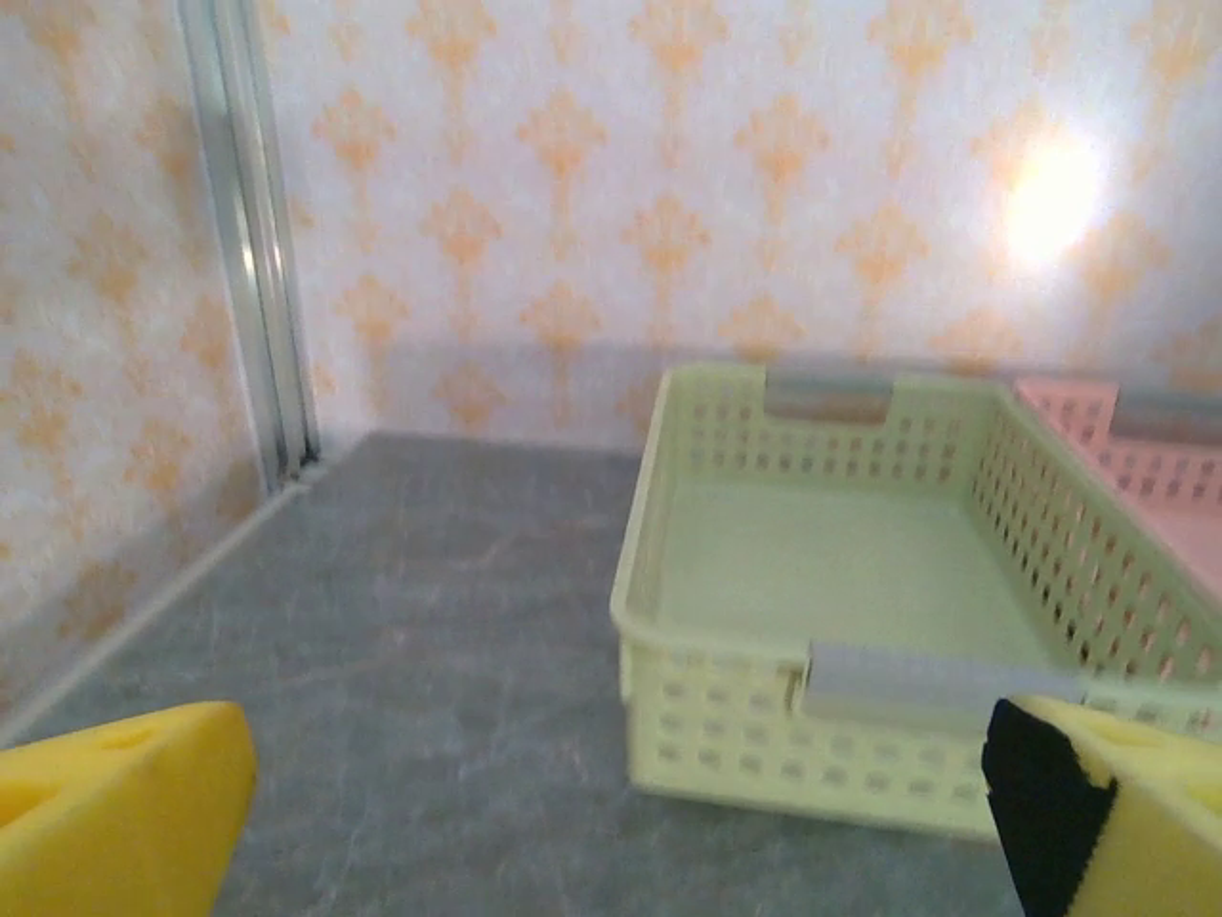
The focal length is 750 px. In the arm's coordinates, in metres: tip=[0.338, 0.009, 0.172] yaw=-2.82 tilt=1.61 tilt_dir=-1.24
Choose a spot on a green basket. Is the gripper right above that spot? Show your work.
Green basket: at (863, 558)
Spot straight below the gripper: below the image
Gap right in the image ≈ 0.148 m
Gap up in the image ≈ 0.302 m
Image right, in the arm's axes = (cos(yaw), sin(yaw)) = (cos(-2.82), sin(-2.82)) = (-0.949, -0.316)
Image up, in the arm's axes = (-sin(yaw), cos(yaw)) = (0.316, -0.949)
Move = gap right × image right + gap up × image up = 0.148 × (-0.949, -0.316) + 0.302 × (0.316, -0.949) = (-0.045, -0.333) m
Goal = tip + move = (0.338, 0.009) + (-0.045, -0.333) = (0.293, -0.324) m
Distance to move = √((-0.045)² + (-0.333)²) = 0.336 m
Lined up (within 0.02 m)? 0.336 ≥ 0.02, so no
